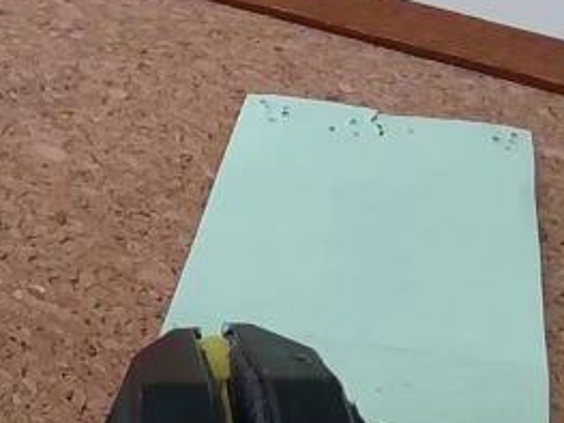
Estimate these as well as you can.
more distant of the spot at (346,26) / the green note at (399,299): The spot at (346,26)
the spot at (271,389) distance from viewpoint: 8.0 centimetres
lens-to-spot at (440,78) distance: 17.6 centimetres
